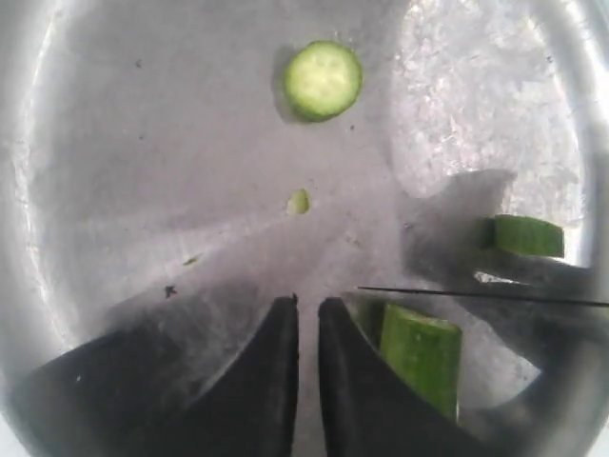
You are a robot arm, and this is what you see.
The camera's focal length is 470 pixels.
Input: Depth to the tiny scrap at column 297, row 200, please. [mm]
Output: Roughly 149 millimetres
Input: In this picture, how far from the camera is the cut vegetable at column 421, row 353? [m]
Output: Roughly 0.135 metres
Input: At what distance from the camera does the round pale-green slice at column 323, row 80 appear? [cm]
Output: Roughly 13.7 centimetres
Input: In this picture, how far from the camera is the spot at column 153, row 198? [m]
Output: Roughly 0.132 metres
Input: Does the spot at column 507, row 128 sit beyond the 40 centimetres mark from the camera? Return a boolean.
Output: False
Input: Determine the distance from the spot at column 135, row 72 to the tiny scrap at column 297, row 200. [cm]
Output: Roughly 6.0 centimetres
